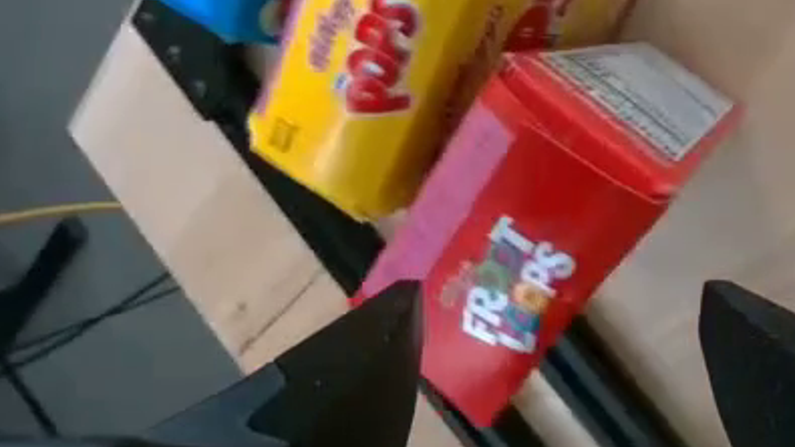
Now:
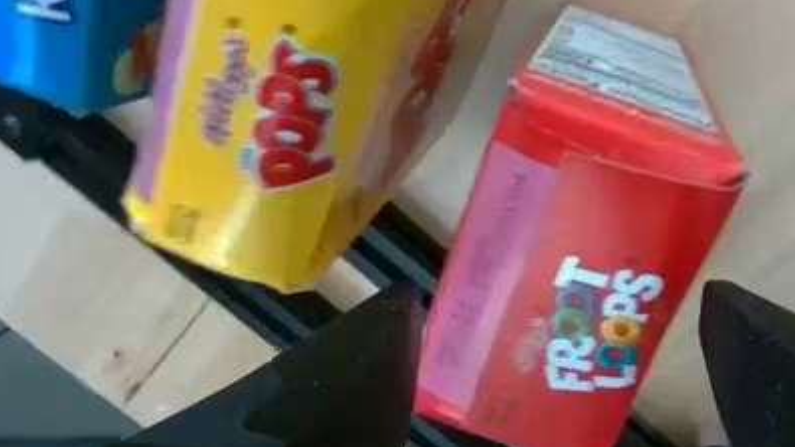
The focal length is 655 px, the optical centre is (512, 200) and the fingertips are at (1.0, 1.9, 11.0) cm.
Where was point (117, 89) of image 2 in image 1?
[263, 27]
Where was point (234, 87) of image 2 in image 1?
[338, 22]
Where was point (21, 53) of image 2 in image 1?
out of view
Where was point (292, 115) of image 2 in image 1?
[379, 51]
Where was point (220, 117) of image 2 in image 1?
[324, 47]
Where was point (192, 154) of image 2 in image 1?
[299, 76]
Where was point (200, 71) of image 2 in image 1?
[316, 7]
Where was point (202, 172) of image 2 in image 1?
[304, 93]
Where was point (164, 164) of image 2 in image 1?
[277, 83]
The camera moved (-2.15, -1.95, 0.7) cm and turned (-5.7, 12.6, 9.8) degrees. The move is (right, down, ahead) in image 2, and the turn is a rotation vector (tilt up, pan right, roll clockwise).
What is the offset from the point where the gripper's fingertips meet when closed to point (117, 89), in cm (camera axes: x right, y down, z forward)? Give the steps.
Same point in image 1: (263, 27)
Lens distortion: small
Without the rotation = (263, 27) rotated by (5.7, -12.6, -9.8) degrees = (31, -5)
Parallax in y = -5 - 89 = -94 px
Pixels from centre = -5 - 200 = -205 px
Depth = (focal length * move down - pixels from centre * move ahead) / parallax = (655 * (-1.95) - (-205) * 0.7) / (-94) = (-1277.25 - (-143.5)) / (-94) = -1133.75 / (-94) = 12.1 cm
Right of the camera = (x - centre x) * depth / focal length = (117 - 512) * 12.1 / 655 = -7.3 cm
Down from the camera = (y - centre y) * depth / focal length = (89 - 200) * 12.1 / 655 = -2.1 cm
Offset = (right, down, depth) - fingertips = (-7.3, -2.1, 12.1) - (1.0, 1.9, 11.0) = (-8.3, -4.0, 1.1) cm
Between the fingers? no
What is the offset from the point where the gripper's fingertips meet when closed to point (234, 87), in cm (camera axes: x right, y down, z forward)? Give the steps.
Same point in image 1: (338, 22)
Lens distortion: small
Without the rotation = (338, 22) rotated by (5.7, -12.6, -9.8) degrees = (124, -21)
Parallax in x = 124 - 234 = -110 px
Pixels from centre = 124 - 512 = -388 px
Depth = (focal length * move right - pixels from centre * move ahead) / parallax = (655 * (-2.15) - (-388) * 0.7) / (-110) = (-1408.25 - (-271.6)) / (-110) = -1136.65 / (-110) = 10.3 cm
Right of the camera = (x - centre x) * depth / focal length = (234 - 512) * 10.3 / 655 = -4.4 cm
Down from the camera = (y - centre y) * depth / focal length = (87 - 200) * 10.3 / 655 = -1.8 cm
Offset = (right, down, depth) - fingertips = (-4.4, -1.8, 10.3) - (1.0, 1.9, 11.0) = (-5.4, -3.7, -0.7) cm
Between the fingers? no
